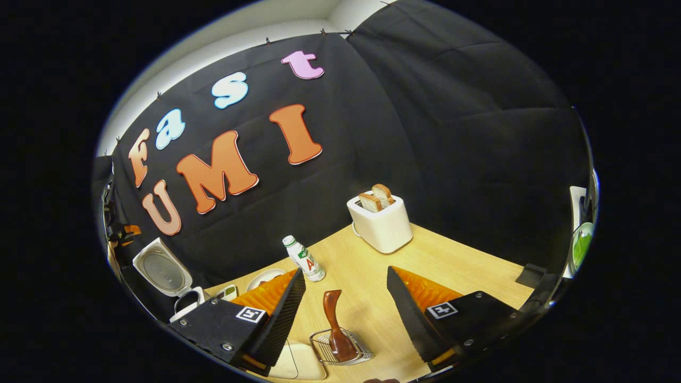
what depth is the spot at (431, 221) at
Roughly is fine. In this image, the depth of the spot at (431, 221) is roughly 36 inches.
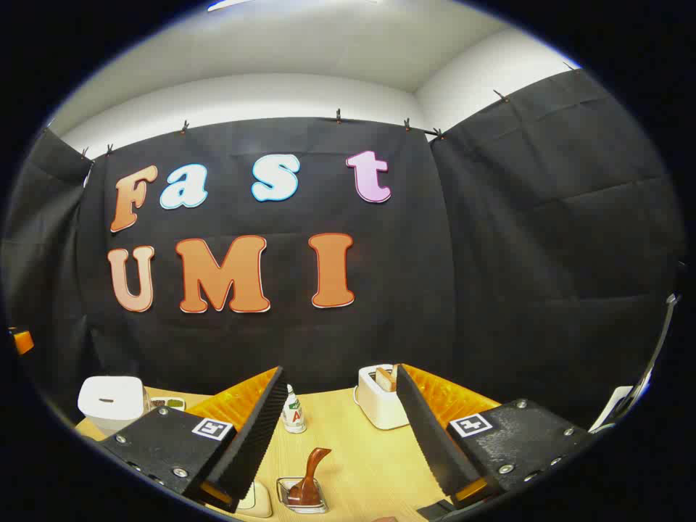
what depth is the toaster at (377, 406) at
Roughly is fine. In this image, the depth of the toaster at (377, 406) is roughly 19 inches.
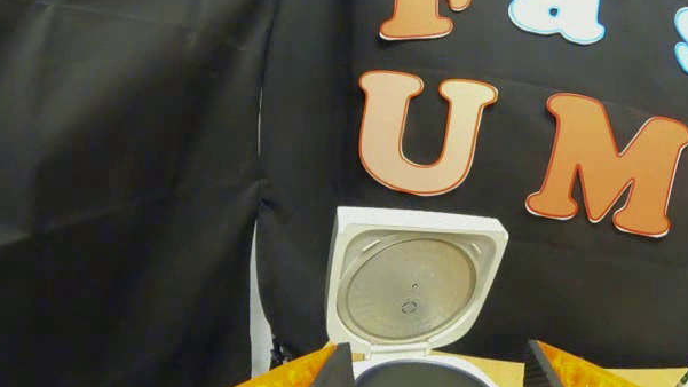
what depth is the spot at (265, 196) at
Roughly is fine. In this image, the depth of the spot at (265, 196) is roughly 39 inches.
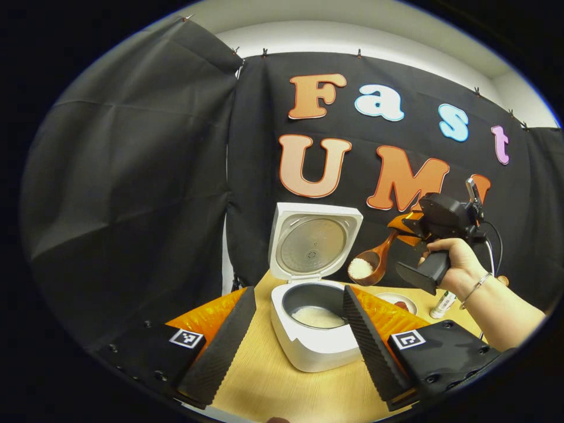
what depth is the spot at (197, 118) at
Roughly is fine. In this image, the depth of the spot at (197, 118) is roughly 25 inches.
